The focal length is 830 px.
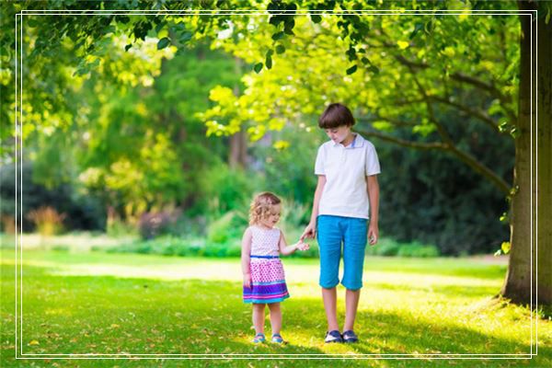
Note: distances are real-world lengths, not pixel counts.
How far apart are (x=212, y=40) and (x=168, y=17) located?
10.1ft

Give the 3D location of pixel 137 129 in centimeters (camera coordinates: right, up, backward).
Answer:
(-436, 172, -2606)

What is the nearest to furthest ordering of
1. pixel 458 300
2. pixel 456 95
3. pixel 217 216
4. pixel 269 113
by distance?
pixel 458 300 → pixel 269 113 → pixel 456 95 → pixel 217 216

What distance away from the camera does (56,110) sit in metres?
11.9

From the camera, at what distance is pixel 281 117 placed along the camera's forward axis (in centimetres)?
1160

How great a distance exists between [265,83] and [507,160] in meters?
9.52

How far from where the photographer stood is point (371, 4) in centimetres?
764

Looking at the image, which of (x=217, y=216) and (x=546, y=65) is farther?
(x=217, y=216)

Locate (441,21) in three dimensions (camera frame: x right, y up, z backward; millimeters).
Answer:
(1753, 1724, -8789)

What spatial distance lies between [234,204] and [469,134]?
281 inches

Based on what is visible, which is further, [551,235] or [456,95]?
[456,95]

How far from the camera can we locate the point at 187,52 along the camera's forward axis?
25531 millimetres

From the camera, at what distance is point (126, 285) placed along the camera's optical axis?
11.0m

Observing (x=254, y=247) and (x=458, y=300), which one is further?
(x=458, y=300)

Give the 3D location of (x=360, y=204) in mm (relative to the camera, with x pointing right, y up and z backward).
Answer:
(618, -152, -6082)

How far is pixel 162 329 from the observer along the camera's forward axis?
7.10m

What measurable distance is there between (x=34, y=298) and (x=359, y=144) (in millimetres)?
4978

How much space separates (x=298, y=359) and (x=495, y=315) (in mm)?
2782

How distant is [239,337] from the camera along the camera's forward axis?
669 cm

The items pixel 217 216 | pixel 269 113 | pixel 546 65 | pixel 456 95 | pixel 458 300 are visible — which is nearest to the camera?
pixel 546 65

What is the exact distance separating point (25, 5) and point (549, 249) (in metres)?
5.20

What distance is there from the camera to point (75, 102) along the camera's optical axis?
13.6 m

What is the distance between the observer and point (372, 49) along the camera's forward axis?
1138 centimetres
